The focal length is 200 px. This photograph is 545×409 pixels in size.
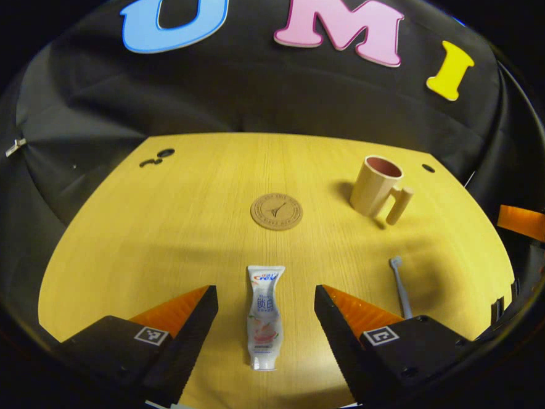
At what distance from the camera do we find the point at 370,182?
31.0 centimetres

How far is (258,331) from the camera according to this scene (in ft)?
0.59

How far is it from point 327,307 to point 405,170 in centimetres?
57.5

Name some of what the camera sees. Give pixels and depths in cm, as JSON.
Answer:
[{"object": "toothpaste", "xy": [264, 316], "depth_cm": 19.5}]

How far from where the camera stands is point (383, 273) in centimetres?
26.6

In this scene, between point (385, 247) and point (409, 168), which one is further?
point (409, 168)

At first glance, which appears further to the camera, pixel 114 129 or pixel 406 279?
pixel 114 129

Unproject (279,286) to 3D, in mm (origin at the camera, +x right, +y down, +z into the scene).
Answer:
(10, 125, 245)

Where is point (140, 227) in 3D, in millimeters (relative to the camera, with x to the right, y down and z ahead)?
(-231, 46, 290)

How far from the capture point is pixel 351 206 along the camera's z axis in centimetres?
38.2

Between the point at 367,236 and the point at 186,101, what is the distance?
0.59m

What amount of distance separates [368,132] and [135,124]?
30.31 inches

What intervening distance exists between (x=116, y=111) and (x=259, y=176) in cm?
52.2

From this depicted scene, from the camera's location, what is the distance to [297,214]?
35.1 cm

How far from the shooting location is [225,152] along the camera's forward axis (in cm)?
50.2

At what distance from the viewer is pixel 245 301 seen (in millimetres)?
223

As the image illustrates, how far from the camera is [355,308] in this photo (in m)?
0.10

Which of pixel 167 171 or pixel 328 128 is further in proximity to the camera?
pixel 328 128
